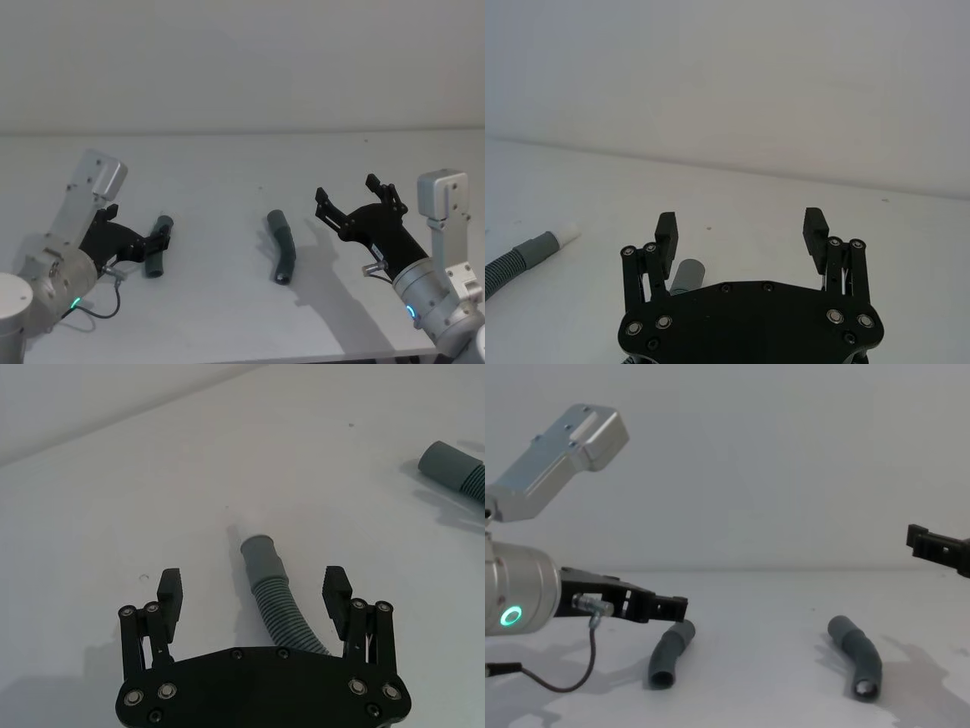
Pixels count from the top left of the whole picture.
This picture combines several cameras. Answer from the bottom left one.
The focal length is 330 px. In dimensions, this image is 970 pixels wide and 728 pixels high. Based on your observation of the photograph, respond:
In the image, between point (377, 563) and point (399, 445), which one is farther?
point (399, 445)

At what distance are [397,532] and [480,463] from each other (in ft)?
0.29

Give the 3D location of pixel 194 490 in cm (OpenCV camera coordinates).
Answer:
(-4.4, -5.0, 29.6)

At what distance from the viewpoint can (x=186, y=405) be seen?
1.186ft

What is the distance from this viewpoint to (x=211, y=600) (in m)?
0.24

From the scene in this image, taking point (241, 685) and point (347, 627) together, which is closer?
point (241, 685)

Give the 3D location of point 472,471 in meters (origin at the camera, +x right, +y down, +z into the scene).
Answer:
(0.191, -0.062, 0.269)

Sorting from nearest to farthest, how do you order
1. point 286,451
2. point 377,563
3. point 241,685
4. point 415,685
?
point 241,685, point 415,685, point 377,563, point 286,451

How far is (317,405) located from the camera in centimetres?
37.3

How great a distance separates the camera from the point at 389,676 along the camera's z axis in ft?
0.34

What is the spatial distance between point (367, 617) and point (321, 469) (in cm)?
20.4

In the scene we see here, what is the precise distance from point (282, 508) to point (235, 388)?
0.18 m

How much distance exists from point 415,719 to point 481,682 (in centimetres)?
5.2

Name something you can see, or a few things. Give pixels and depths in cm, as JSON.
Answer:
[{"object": "table", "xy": [101, 506], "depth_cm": 28.5}]

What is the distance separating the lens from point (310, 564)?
256 millimetres

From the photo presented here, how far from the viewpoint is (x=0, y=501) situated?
28.6 centimetres

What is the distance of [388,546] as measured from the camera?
26.5cm

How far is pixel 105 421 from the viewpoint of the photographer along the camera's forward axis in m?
0.35
